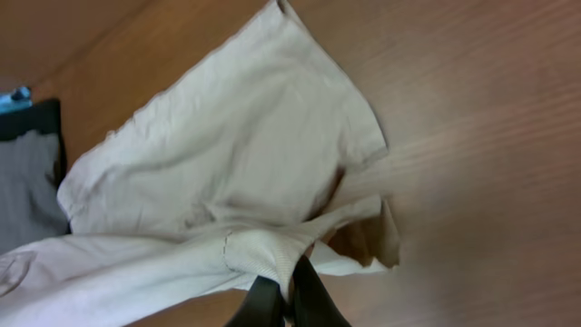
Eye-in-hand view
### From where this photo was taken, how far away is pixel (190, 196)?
430 millimeters

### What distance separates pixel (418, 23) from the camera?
327 millimeters

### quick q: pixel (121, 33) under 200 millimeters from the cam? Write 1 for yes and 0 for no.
0

